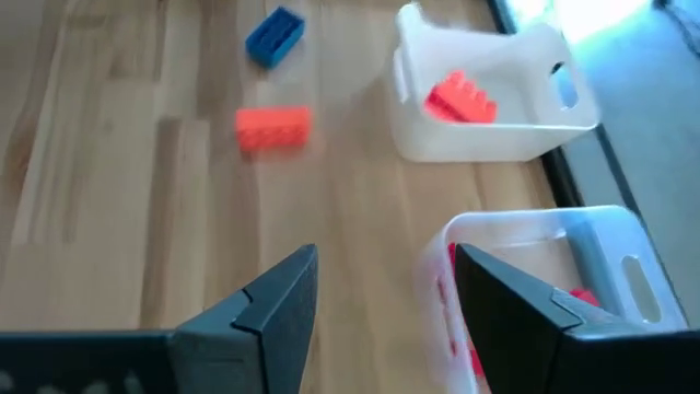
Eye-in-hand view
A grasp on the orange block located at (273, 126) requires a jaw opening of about 3.6 cm.
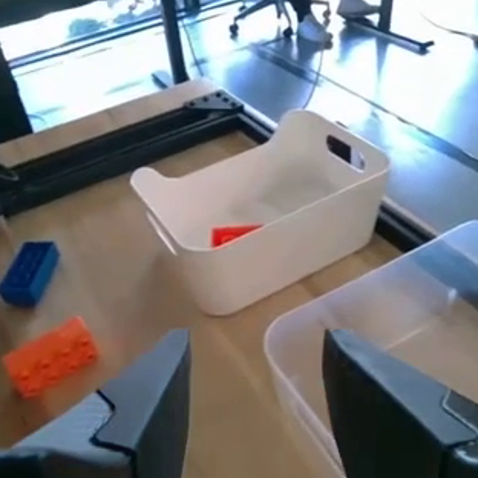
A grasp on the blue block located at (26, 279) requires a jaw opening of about 3.9 cm.
